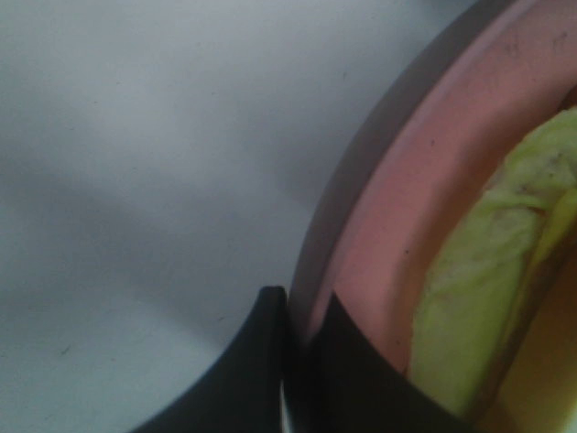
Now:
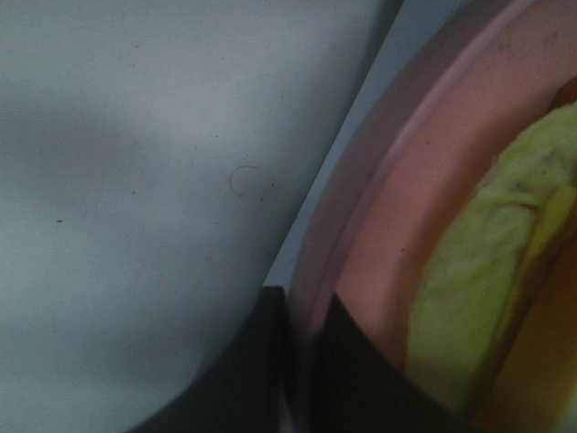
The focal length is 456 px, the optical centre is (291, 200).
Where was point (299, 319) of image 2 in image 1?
on the gripper
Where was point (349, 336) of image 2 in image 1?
on the gripper
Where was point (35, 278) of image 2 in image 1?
hidden
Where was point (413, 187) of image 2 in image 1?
moved
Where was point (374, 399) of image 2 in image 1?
on the gripper
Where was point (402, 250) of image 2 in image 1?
moved
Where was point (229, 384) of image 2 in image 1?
on the gripper
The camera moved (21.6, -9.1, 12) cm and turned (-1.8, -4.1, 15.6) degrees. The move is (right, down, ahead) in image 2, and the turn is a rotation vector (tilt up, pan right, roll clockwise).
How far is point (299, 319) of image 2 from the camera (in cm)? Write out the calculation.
Same point in image 1: it moves with the camera, so can't triangulate
Estimated depth ≈ 10.1 cm
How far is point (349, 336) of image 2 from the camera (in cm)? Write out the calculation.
Same point in image 1: it moves with the camera, so can't triangulate
Estimated depth ≈ 8.9 cm
